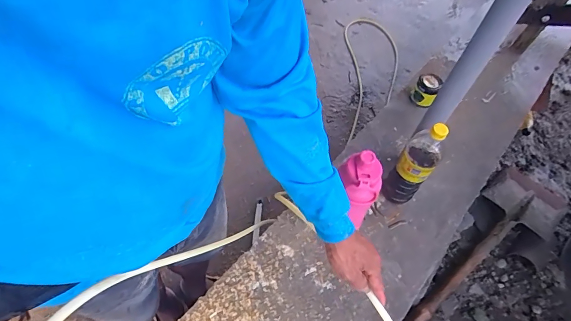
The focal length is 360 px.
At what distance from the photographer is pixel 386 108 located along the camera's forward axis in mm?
1114

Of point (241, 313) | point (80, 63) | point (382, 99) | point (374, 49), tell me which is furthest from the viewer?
point (374, 49)

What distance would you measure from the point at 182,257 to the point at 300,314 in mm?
288

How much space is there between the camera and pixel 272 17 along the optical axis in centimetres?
29.9

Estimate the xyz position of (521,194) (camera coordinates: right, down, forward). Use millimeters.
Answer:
(805, 117, 1214)

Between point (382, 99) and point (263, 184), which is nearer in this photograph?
point (263, 184)

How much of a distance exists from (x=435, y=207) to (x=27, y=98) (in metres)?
0.899

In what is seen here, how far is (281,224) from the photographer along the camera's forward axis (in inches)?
33.80

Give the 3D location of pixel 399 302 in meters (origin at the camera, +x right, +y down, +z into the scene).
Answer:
(0.252, 0.313, 0.783)

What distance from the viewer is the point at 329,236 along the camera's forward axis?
0.507 m

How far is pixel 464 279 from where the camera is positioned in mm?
1074

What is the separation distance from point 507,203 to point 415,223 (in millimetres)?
500

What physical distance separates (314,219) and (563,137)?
1.443m

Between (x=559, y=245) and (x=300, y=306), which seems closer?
(x=300, y=306)

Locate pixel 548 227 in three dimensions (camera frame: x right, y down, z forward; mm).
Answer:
(838, 212, 1133)

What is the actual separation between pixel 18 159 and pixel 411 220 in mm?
842

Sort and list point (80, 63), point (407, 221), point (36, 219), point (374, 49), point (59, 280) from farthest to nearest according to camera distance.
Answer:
point (374, 49) > point (407, 221) > point (59, 280) > point (36, 219) > point (80, 63)

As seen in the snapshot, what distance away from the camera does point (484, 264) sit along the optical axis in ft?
3.587

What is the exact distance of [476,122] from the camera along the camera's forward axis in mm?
1099

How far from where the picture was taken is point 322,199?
0.473 metres

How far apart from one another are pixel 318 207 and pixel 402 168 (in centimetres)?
38.2

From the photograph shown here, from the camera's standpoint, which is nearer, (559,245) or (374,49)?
(559,245)

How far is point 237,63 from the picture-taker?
13.06 inches
